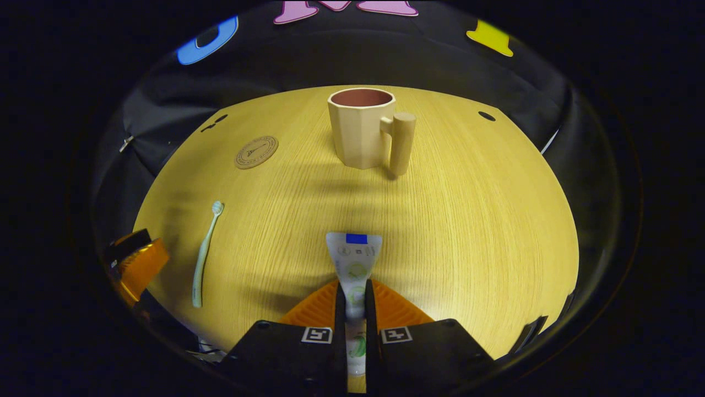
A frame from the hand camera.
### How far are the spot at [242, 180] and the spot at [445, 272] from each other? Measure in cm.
Measured in 3D, the distance from the spot at [242, 180] to the spot at [445, 272] is 30.9 centimeters.

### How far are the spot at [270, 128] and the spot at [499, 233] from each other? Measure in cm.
Measured in 3D, the distance from the spot at [270, 128] to the spot at [499, 233] is 45.8 centimeters.

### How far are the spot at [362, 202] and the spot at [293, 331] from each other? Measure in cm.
Measured in 3D, the distance from the spot at [362, 202] to the spot at [293, 331] is 16.3 centimeters.

